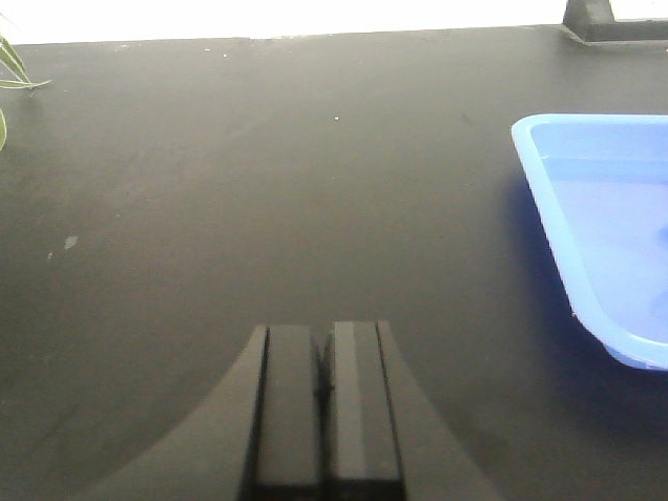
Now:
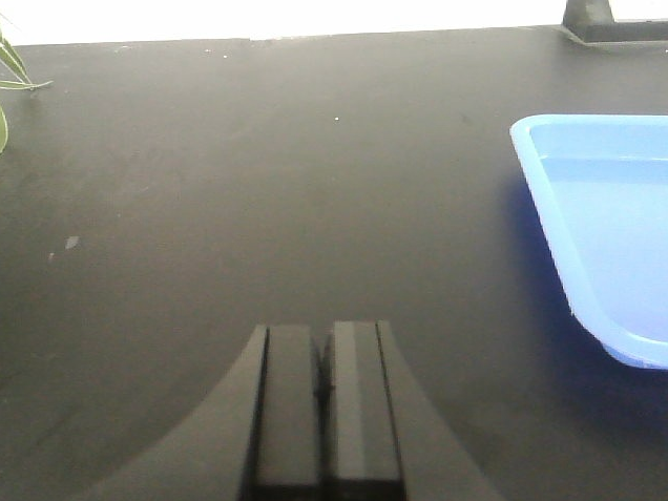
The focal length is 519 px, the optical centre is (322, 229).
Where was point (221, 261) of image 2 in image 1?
[220, 261]
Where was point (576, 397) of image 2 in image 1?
[578, 398]
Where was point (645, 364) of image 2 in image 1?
[648, 366]
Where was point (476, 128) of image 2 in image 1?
[476, 128]
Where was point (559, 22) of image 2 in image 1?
[559, 22]
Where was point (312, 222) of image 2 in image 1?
[312, 222]
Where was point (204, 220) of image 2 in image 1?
[204, 219]
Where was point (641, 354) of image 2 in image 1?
[644, 356]
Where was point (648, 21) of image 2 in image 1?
[649, 21]
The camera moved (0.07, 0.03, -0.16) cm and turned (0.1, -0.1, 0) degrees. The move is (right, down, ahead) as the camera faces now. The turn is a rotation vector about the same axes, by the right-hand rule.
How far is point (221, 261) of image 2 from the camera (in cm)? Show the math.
In image 1: (220, 261)
Lens distortion: small
With the camera's turn undone = (220, 261) rotated by (-0.1, 0.1, 0) degrees = (221, 262)
Shift in y = 262 - 261 = 1 px, too small to triangulate
Depth: about 34.4 cm
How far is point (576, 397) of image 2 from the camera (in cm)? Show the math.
In image 1: (578, 398)
Lens distortion: small
With the camera's turn undone = (578, 398) rotated by (-0.1, 0.1, 0) degrees = (579, 399)
Shift in x = 579 - 576 = 3 px, too small to triangulate
Depth: about 24.9 cm
